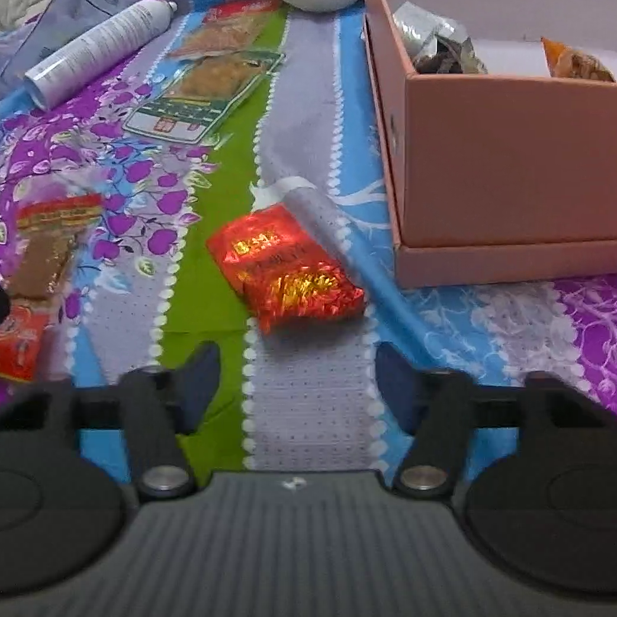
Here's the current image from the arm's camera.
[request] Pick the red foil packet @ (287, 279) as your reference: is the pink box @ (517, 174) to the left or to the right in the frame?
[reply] right
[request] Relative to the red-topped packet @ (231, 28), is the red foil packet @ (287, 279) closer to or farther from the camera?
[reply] closer
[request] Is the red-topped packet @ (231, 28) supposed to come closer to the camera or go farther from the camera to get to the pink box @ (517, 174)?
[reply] closer
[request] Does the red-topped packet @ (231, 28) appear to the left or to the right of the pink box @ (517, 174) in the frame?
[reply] left
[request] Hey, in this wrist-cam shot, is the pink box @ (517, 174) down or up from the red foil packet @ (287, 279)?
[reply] up
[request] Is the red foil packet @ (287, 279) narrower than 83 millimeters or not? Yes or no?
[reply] yes
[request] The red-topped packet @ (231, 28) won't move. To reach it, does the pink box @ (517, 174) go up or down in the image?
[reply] up
